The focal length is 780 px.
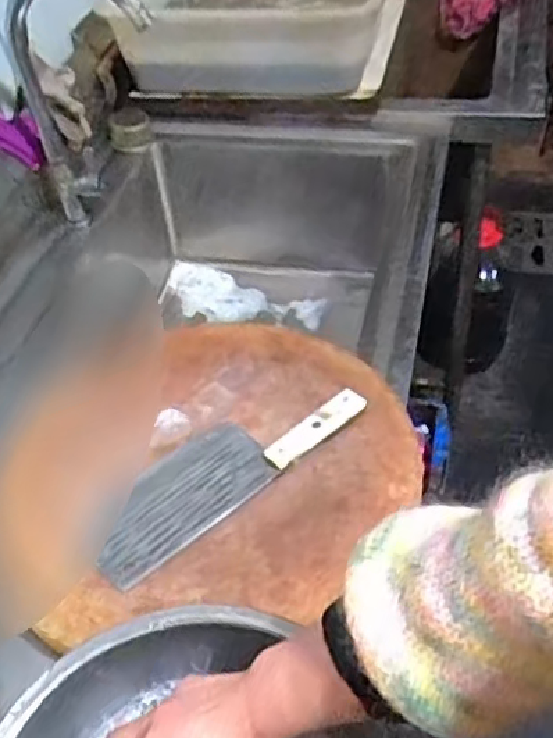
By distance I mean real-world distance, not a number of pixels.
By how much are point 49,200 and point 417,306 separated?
54.6cm

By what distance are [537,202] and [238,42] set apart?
4.845 feet

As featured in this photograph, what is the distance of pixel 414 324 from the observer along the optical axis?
0.949 meters

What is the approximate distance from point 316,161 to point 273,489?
2.308ft

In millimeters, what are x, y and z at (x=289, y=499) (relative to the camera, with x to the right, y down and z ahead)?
(12, 120, 713)

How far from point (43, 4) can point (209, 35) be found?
0.920 ft

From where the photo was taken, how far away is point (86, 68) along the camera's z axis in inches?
50.70

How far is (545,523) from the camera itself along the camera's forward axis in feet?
1.144

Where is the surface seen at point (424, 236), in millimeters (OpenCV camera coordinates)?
(196, -173, 1050)

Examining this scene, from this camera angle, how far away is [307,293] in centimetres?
139.4

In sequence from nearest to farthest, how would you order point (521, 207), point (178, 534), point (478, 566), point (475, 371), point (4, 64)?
point (478, 566), point (178, 534), point (4, 64), point (475, 371), point (521, 207)

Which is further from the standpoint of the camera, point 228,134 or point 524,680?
point 228,134

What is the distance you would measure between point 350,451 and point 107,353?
314mm

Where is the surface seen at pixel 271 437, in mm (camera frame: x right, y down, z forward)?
(-5, 68, 778)

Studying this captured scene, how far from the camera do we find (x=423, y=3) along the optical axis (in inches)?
64.73

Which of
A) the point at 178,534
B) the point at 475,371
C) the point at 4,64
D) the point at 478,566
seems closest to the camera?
the point at 478,566

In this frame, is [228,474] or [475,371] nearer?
[228,474]

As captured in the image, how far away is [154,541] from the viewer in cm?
69.5

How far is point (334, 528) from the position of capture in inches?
26.91

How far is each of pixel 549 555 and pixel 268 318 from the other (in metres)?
1.023

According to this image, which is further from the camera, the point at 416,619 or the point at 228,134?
the point at 228,134

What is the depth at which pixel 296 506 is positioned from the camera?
0.706m

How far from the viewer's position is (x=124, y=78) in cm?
129.1
